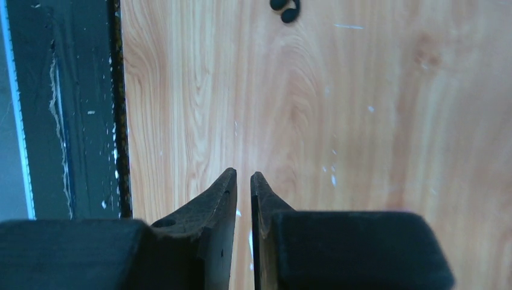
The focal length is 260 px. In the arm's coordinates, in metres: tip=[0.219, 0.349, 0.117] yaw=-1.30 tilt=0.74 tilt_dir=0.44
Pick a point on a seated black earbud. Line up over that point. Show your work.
Seated black earbud: at (290, 13)
Going straight down, the gripper lands at: (264, 147)
Error right in the image ≈ 0.024 m
Error up in the image ≈ 0.115 m
Image right, in the arm's axes = (cos(yaw), sin(yaw)) = (cos(-1.30), sin(-1.30)) = (0.267, -0.964)
Image up, in the arm's axes = (-sin(yaw), cos(yaw)) = (0.964, 0.267)
Move = error right · image right + error up · image up = 0.024 · (0.267, -0.964) + 0.115 · (0.964, 0.267) = (0.117, 0.008) m
New position = tip + move = (0.219, 0.349) + (0.117, 0.008) = (0.336, 0.357) m
Distance to move = √(0.117² + 0.008²) = 0.117 m
Already lined up (within 0.02 m)? 0.117 ≥ 0.02, so no
